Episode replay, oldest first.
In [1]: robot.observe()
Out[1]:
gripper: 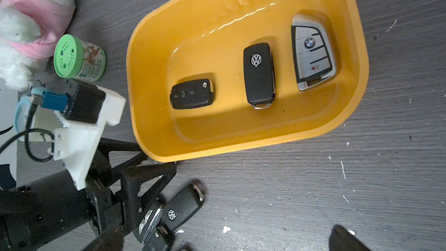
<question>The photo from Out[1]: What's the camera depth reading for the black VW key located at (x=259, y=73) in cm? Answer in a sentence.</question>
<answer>The z-distance from the camera to the black VW key located at (x=259, y=73) is 23.4 cm.</answer>
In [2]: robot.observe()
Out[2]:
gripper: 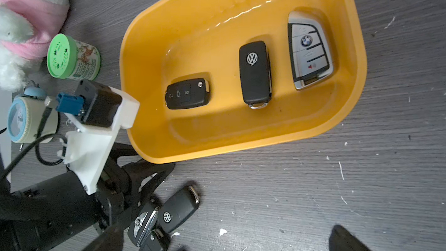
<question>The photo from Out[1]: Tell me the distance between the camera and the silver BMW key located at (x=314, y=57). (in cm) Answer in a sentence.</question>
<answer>From the lens, the silver BMW key located at (x=314, y=57) is about 21.1 cm away.</answer>
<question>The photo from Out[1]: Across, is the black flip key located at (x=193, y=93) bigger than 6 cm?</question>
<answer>No</answer>
